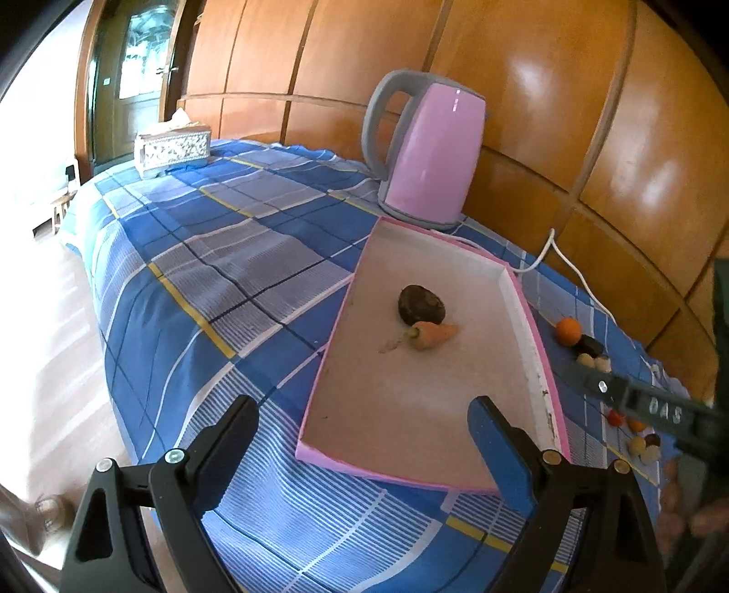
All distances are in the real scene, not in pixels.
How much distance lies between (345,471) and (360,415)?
0.044m

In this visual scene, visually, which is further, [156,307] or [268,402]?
[156,307]

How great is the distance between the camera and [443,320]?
264 mm

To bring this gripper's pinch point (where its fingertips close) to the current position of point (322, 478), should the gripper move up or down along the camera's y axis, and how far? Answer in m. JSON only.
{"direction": "down", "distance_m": 0.060}

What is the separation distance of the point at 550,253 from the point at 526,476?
1.875 feet

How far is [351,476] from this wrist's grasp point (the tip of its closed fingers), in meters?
0.062

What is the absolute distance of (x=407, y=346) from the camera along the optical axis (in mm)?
229

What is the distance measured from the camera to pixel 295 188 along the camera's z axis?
445mm

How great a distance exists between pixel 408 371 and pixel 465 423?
60 mm

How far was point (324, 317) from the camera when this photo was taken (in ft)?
0.762

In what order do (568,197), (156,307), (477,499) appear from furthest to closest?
(568,197) > (156,307) > (477,499)

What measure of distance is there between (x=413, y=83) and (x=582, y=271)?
486 mm

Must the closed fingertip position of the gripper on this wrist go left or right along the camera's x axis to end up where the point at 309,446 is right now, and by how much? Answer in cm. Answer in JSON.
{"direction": "left", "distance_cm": 2.5}

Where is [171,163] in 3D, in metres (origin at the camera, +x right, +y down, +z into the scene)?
(-0.404, -0.327, 0.421)

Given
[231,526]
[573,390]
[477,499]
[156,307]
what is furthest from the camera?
[573,390]

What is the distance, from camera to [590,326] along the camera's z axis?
0.373 m

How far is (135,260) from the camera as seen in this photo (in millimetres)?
232

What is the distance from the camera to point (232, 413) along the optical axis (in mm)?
88

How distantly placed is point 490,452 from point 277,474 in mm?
123

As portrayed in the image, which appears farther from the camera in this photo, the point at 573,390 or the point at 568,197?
the point at 568,197

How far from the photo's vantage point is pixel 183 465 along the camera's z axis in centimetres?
6.1

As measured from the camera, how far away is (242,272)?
250 millimetres

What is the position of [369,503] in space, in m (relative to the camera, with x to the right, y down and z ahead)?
(0.004, 0.109, 0.139)

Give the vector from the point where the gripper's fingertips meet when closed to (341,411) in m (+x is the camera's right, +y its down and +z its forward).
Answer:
(-0.014, 0.026, 0.044)

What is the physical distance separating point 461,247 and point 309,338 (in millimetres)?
244

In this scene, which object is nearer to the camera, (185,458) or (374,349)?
(185,458)

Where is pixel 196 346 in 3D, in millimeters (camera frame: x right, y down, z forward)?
(-125, 21, 184)
